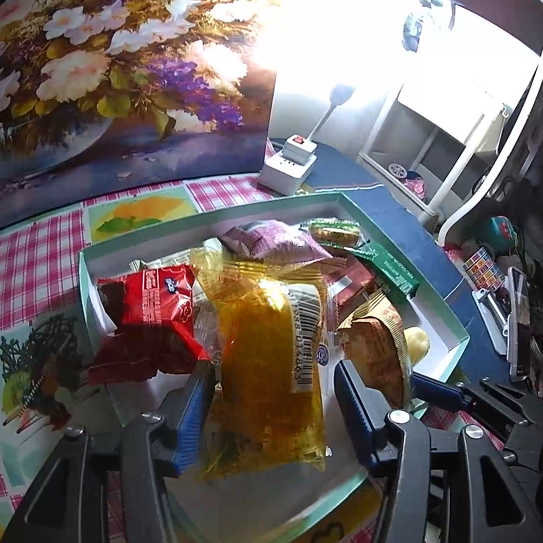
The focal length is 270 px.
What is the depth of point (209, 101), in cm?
24.2
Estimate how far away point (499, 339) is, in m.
0.309
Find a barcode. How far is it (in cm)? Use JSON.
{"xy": [304, 297], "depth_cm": 11.2}
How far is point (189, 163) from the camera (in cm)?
28.1
